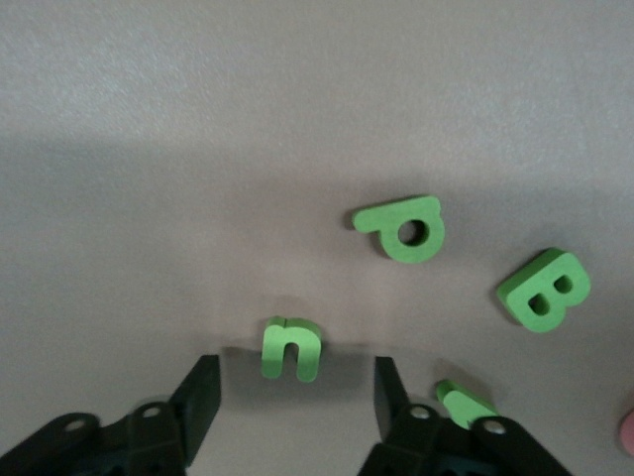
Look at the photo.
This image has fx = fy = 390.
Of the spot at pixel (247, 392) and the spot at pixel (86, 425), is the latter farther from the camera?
No.

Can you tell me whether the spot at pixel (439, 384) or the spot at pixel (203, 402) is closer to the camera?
spot at pixel (203, 402)

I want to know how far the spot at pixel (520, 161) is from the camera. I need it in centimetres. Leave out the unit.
14.6

